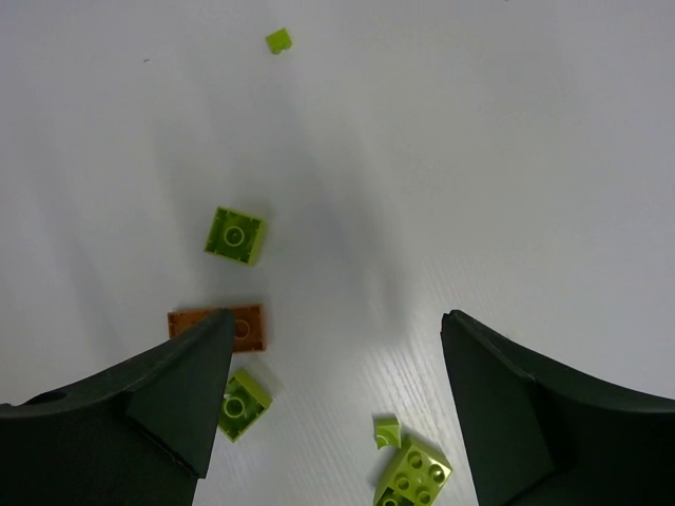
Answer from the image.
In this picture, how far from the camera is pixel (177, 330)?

11.1 inches

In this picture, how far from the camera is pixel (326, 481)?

11.1 inches

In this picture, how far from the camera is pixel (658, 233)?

11.4 inches

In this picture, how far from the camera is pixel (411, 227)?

11.4 inches

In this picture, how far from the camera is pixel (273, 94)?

11.6 inches

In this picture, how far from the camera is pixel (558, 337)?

11.3 inches

